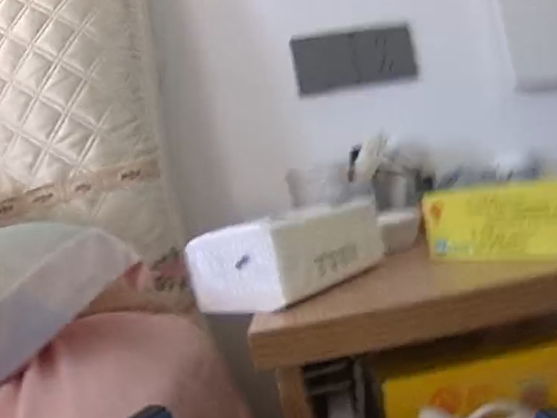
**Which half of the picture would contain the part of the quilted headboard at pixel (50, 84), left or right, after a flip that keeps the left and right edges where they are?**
Left.

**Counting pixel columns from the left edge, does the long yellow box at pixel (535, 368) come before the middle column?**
No.

